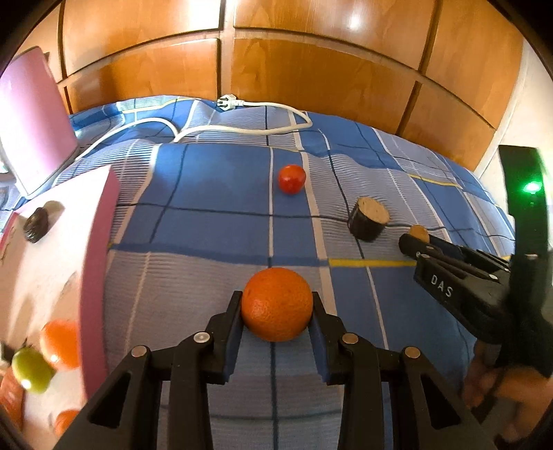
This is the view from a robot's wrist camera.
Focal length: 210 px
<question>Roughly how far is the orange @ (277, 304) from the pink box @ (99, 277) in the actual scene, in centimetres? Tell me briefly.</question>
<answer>12.7 cm or so.</answer>
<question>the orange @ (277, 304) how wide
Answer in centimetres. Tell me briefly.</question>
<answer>3.5 cm, roughly.</answer>
